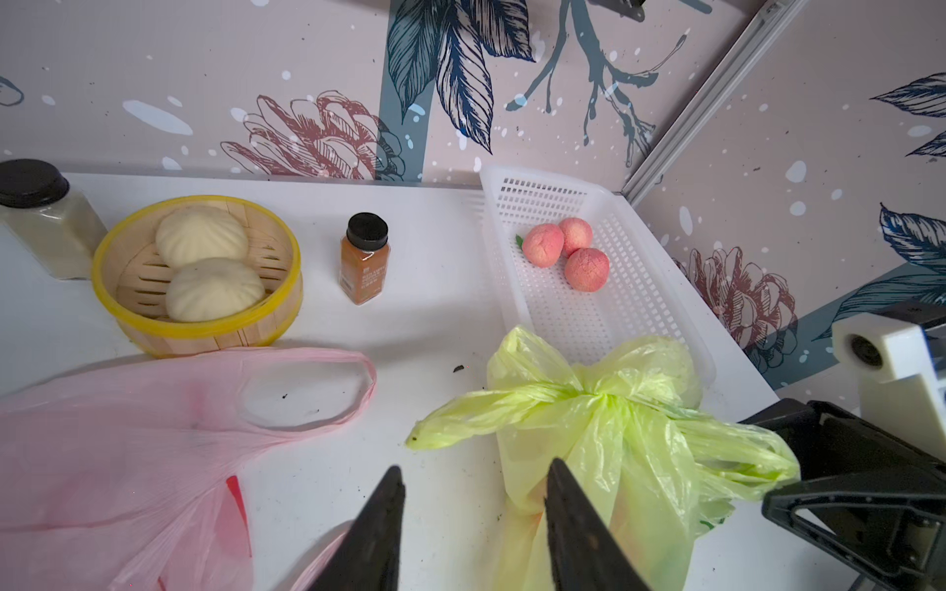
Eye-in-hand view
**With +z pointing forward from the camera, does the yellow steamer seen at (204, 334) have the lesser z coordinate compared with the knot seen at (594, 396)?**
no

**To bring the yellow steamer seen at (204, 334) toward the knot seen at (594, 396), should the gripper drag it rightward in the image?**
yes

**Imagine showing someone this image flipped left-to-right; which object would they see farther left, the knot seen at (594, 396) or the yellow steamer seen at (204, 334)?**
the knot

